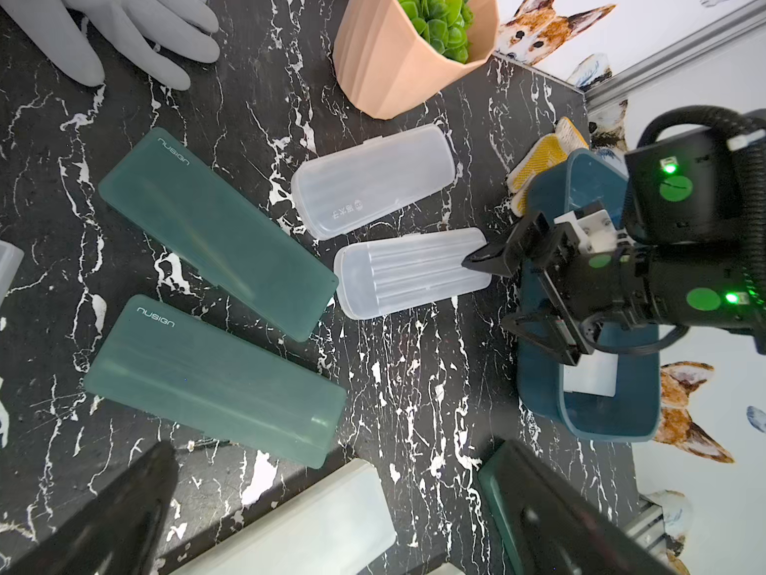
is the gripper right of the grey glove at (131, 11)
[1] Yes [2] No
1
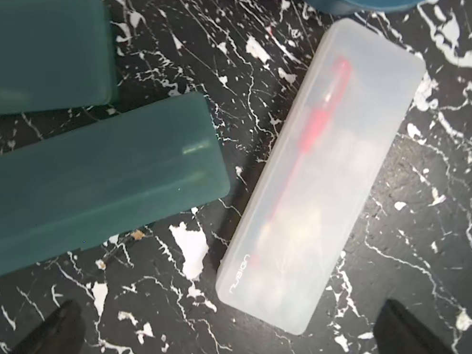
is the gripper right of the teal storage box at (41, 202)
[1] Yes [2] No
1
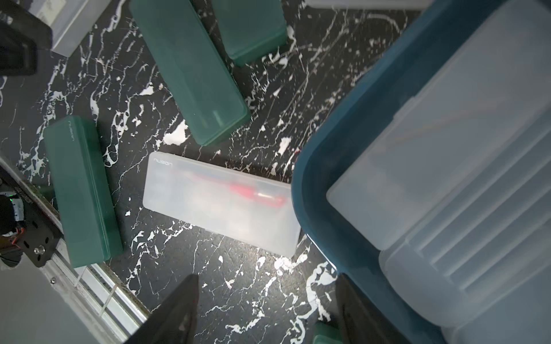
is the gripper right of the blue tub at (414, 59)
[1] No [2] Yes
1
